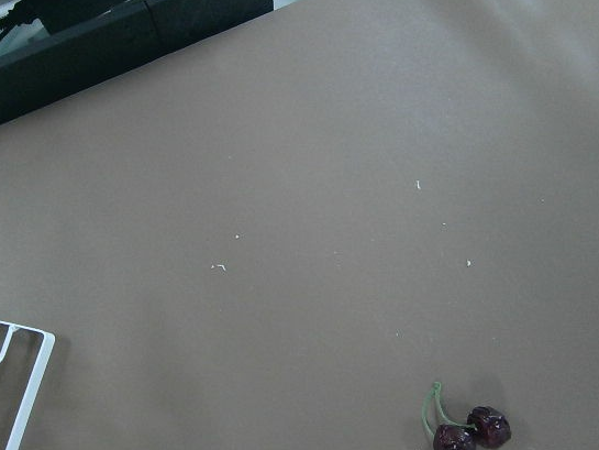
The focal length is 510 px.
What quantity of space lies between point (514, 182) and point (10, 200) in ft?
1.295

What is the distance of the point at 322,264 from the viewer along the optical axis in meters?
0.380

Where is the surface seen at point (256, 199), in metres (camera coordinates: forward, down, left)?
(0.398, -0.020, 0.033)

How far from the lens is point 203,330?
362 millimetres

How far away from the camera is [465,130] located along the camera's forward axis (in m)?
0.420

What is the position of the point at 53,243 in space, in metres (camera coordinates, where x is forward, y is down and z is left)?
(0.384, 0.014, 0.187)

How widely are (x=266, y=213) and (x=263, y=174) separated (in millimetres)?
34

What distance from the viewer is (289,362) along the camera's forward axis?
13.97 inches

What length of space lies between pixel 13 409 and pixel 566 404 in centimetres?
37.7

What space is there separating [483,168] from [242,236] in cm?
19.6

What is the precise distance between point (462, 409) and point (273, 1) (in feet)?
1.234

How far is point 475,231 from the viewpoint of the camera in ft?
1.278

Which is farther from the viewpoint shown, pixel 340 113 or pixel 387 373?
pixel 340 113

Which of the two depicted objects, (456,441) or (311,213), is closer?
(456,441)

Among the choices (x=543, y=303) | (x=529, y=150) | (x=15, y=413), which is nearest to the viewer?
(x=15, y=413)

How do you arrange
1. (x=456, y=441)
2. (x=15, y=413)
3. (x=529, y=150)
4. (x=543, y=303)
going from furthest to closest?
(x=529, y=150) → (x=543, y=303) → (x=15, y=413) → (x=456, y=441)

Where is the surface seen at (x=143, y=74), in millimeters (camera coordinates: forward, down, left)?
(438, -128, 133)

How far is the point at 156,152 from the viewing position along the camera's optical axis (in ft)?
1.352

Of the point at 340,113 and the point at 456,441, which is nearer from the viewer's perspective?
the point at 456,441

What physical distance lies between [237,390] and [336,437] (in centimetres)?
7.4

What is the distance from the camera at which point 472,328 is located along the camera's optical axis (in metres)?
0.364

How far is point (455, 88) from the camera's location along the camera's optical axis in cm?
43.4

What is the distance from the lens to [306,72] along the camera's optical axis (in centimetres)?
44.0
